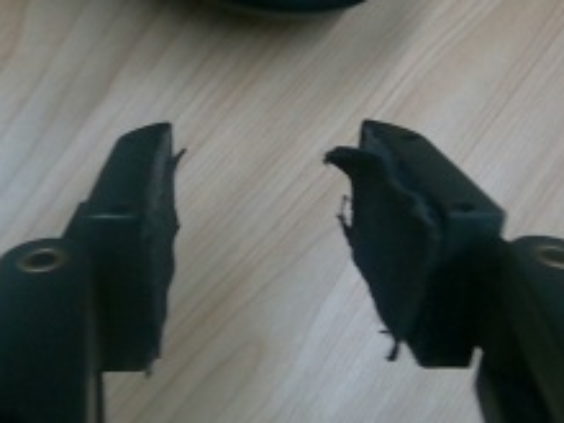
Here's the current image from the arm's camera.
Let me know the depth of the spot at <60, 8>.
6.4 inches

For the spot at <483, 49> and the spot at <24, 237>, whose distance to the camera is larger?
the spot at <483, 49>

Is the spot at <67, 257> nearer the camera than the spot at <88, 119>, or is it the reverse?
the spot at <67, 257>

